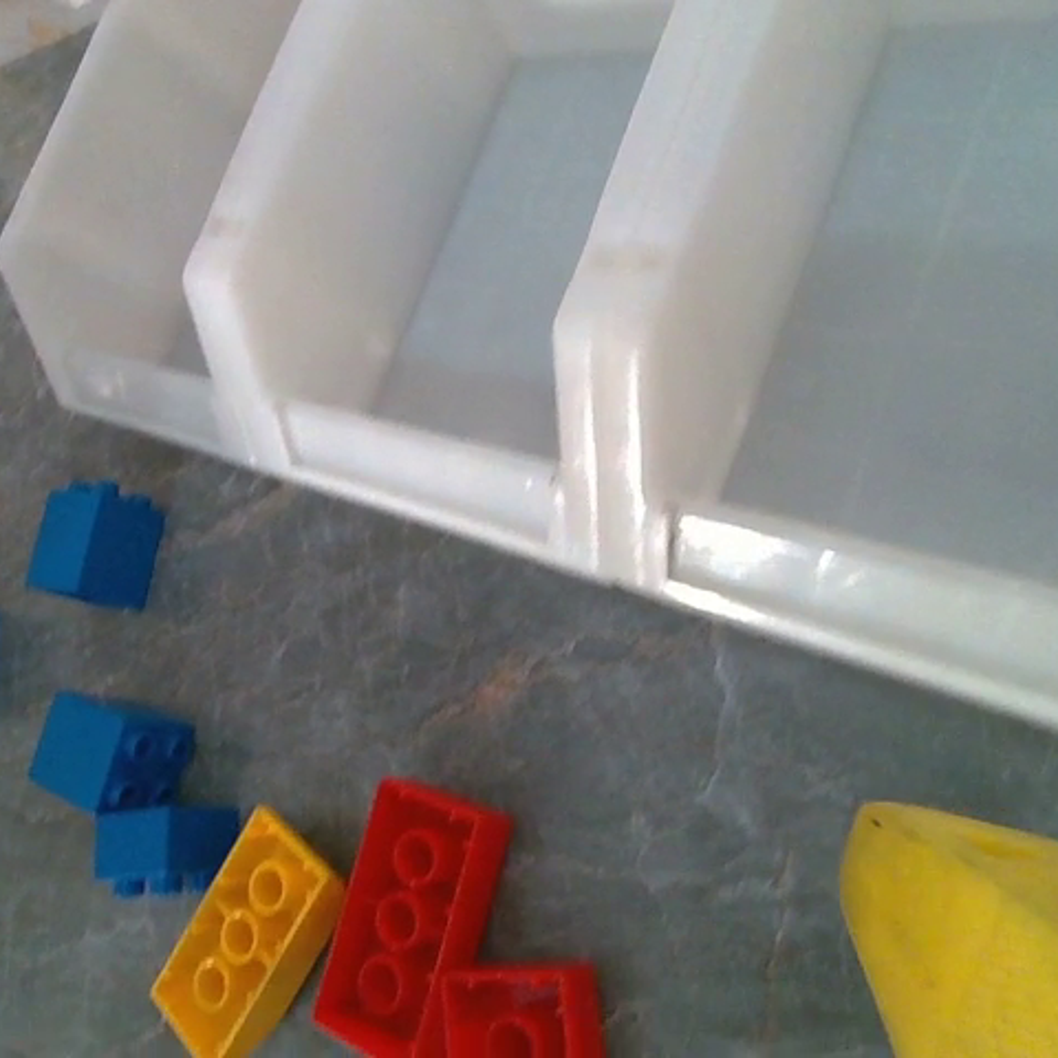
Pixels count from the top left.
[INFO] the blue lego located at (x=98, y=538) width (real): 43 millimetres
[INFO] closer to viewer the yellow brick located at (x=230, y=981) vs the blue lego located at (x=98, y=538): the yellow brick
